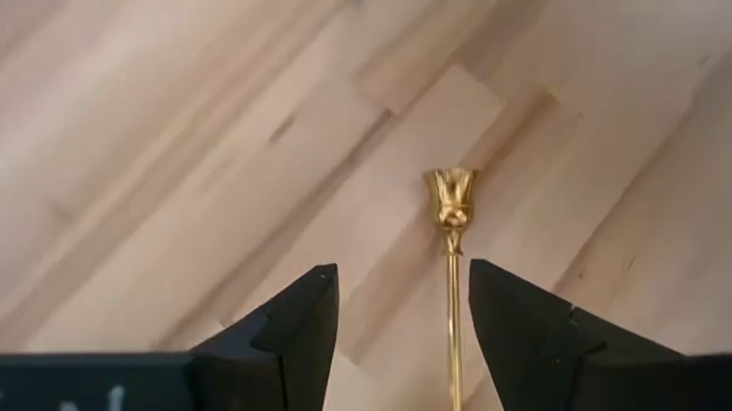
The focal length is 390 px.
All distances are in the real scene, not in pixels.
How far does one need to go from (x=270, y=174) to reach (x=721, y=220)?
298mm

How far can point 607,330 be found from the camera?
0.064 metres

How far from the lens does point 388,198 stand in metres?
0.226

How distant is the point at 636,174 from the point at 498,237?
105 millimetres

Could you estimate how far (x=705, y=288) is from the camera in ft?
0.821

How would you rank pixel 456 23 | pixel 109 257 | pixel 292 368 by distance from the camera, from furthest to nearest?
pixel 456 23 → pixel 109 257 → pixel 292 368

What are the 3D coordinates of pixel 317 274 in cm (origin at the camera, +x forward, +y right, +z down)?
(9.5, -1.2, 1.7)

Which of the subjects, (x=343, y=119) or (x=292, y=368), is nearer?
(x=292, y=368)

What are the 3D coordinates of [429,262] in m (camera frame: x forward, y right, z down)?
(0.226, 0.038, 0.034)

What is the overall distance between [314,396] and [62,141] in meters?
0.206

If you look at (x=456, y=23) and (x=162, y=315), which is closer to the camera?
(x=162, y=315)

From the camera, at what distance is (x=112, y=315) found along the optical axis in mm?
201

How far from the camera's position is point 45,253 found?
0.653ft

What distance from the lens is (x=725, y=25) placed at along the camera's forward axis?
26.2 centimetres

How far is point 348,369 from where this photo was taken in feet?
0.703

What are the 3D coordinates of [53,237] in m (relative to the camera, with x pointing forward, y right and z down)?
(0.200, -0.162, 0.017)

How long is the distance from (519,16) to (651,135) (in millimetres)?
118

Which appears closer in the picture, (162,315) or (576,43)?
(162,315)

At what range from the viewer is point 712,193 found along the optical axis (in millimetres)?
255

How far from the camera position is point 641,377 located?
0.046 meters

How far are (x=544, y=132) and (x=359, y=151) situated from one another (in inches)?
4.66

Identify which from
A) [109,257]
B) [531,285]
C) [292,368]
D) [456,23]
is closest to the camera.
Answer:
[292,368]

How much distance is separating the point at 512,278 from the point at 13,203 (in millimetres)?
241
